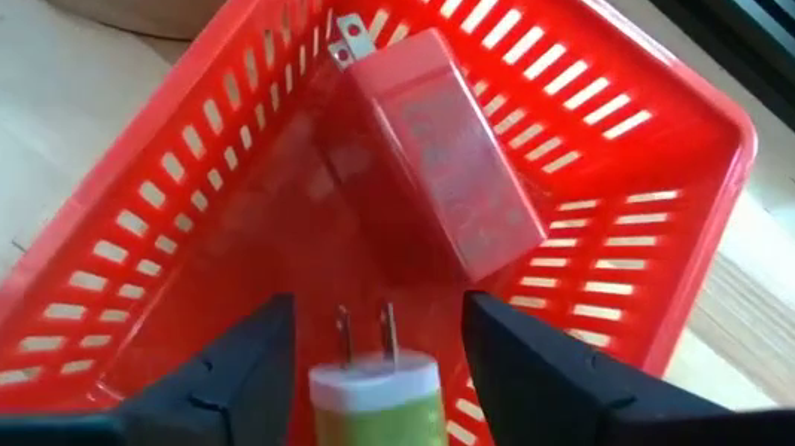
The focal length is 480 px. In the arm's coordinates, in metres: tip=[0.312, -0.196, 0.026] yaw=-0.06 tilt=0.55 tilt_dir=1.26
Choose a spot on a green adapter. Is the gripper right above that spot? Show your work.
Green adapter: pixel (372, 414)
Spot straight below the gripper: (360, 309)
Gap right in the picture ≈ -0.004 m
Gap up in the picture ≈ -0.024 m
Picture right, in the arm's axes = (cos(yaw), sin(yaw)) = (cos(-0.06), sin(-0.06)) = (0.998, -0.060)
Picture up, in the arm's axes = (-sin(yaw), cos(yaw)) = (0.060, 0.998)
Move = gap right * picture right + gap up * picture up = -0.004 * (0.998, -0.060) + (-0.024) * (0.060, 0.998) = (-0.005, -0.024) m
New position = tip + move = (0.312, -0.196) + (-0.005, -0.024) = (0.307, -0.220) m
Distance to move = sqrt((-0.005)^2 + (-0.024)^2) = 0.025 m
Lined up (within 0.02 m)? 0.025 >= 0.02, so no
